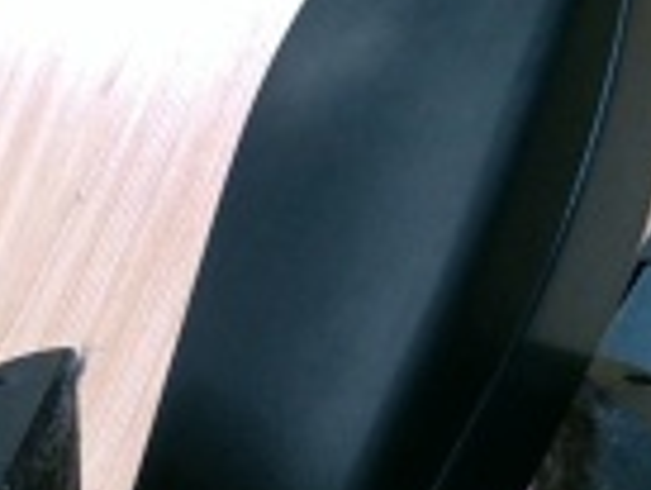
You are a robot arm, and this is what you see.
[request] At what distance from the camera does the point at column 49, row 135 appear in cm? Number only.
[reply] 33.6
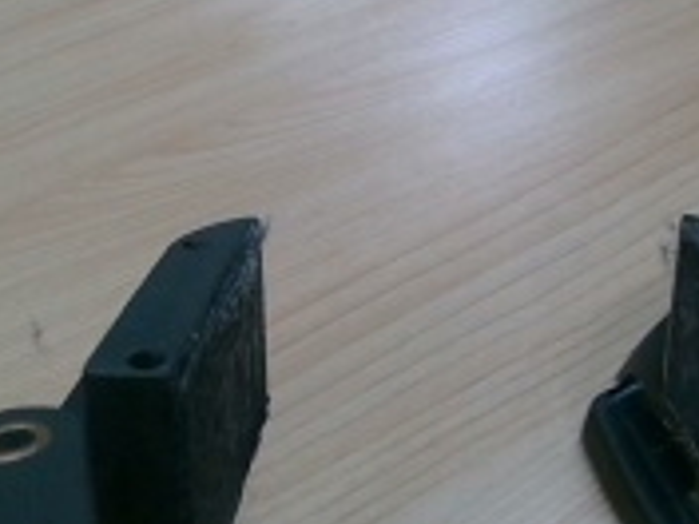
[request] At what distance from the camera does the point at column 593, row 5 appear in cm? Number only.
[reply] 37.0
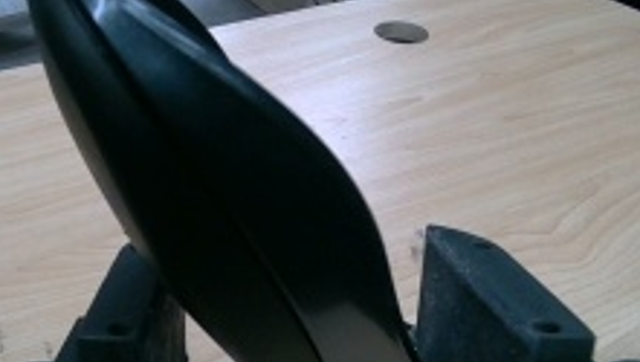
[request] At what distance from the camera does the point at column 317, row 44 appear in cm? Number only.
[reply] 56.6
